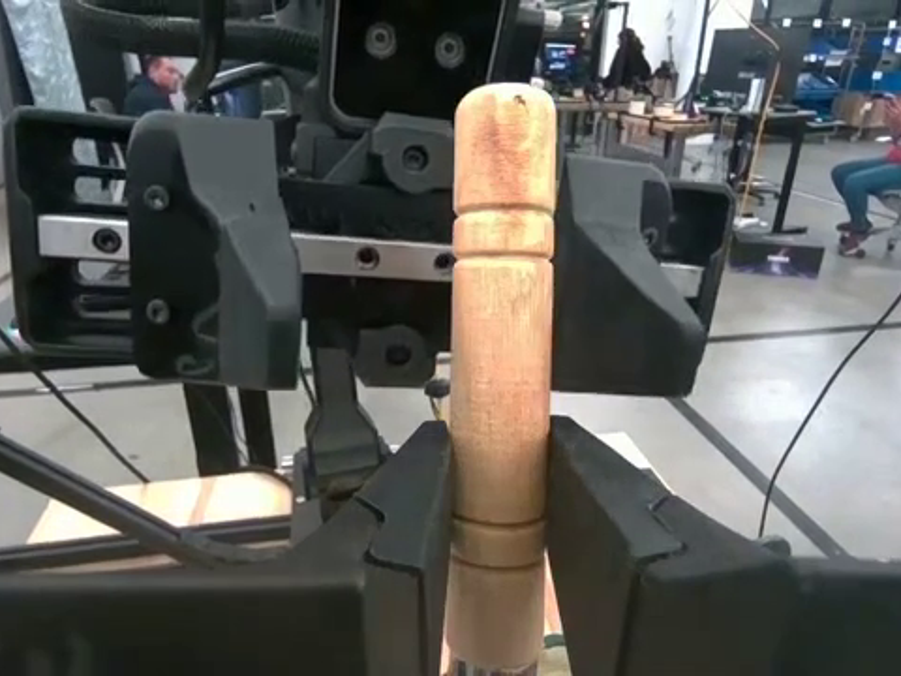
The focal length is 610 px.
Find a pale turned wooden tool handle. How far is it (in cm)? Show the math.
Pixel: (507, 111)
Edges: (452, 378), (549, 379)
Span in pixels = sqrt((549 - 452)^2 + (379 - 378)^2) = 97 px
True span ≈ 1.6 cm
Depth = focal length * true span / span in pixels = 610 * 1.6 / 97 = 10.1 cm
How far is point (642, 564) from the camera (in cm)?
6.2
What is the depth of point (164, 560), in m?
0.639
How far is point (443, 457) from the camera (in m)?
0.086
